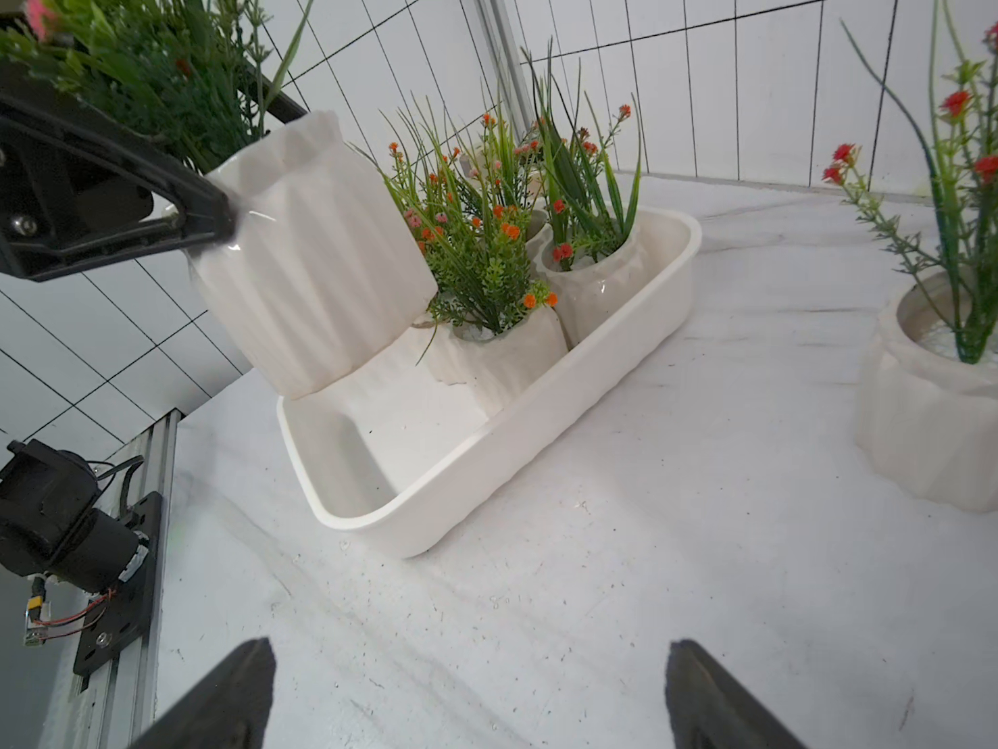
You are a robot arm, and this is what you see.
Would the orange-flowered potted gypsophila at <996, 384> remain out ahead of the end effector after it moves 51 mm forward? Yep.
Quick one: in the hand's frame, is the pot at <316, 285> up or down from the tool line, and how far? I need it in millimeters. The up/down offset of the pot at <316, 285> from the tool axis, in the gripper's frame, is 49 mm up.
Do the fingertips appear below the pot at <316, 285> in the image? Yep.
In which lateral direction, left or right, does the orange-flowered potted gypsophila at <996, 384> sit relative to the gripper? Easy: right.
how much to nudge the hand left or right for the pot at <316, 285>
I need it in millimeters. 59 mm left to line up with the pot at <316, 285>.
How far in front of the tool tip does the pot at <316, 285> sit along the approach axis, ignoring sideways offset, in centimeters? Looks like 11.0 cm.
